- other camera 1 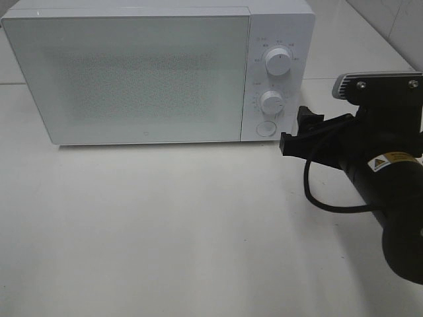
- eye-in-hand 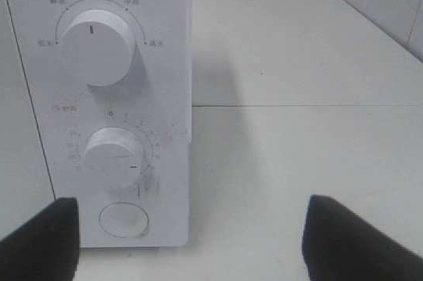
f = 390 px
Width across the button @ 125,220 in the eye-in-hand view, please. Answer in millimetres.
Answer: around 36 millimetres
